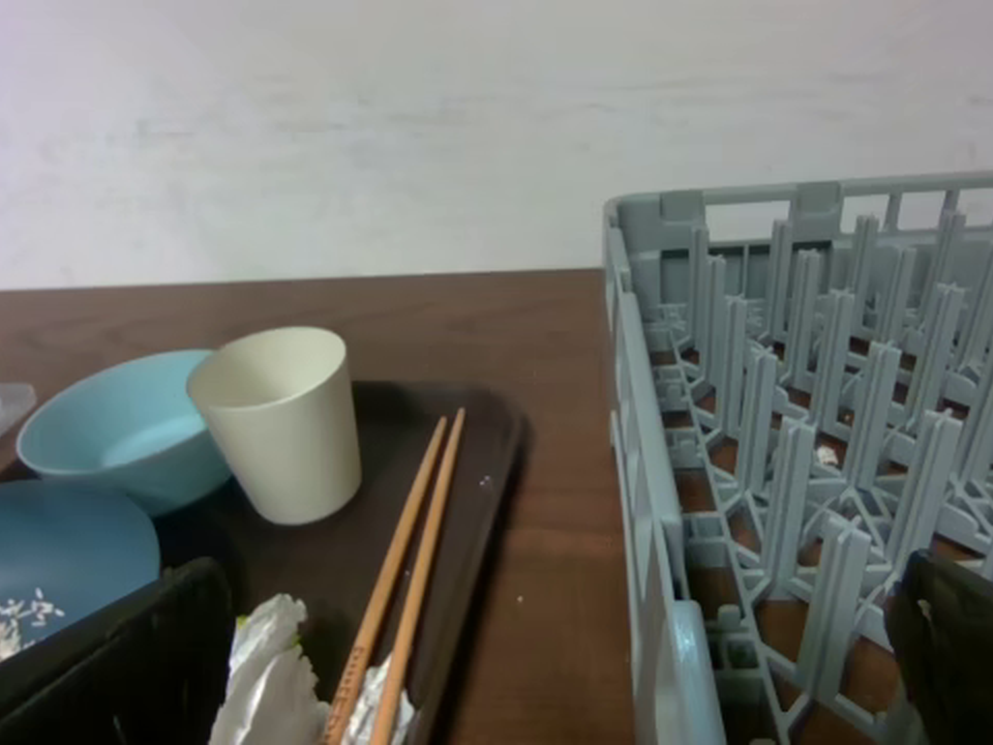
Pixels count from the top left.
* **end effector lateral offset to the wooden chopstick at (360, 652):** Left: 0.08 m
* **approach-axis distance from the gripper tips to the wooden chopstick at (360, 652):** 0.13 m
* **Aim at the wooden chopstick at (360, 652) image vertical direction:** Down
